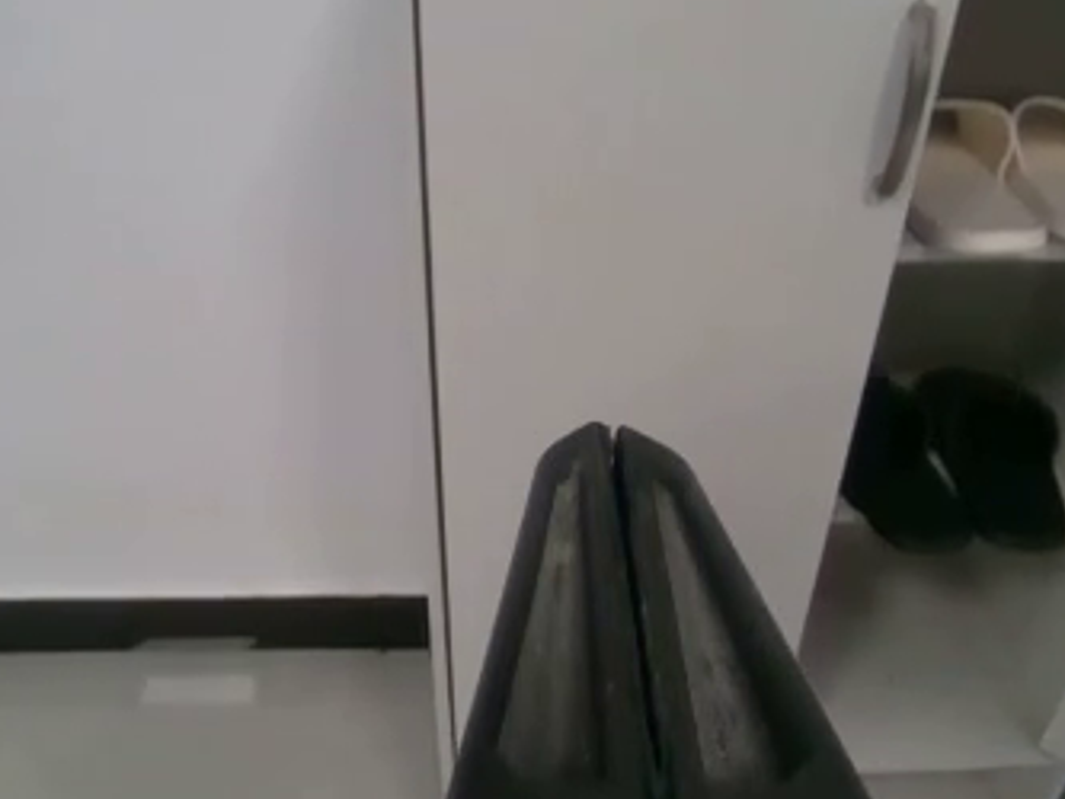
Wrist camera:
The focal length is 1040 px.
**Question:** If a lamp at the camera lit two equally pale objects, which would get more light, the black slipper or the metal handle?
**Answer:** the metal handle

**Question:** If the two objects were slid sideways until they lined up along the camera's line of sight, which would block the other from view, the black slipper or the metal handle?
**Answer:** the metal handle

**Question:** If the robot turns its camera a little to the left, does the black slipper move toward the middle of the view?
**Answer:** no

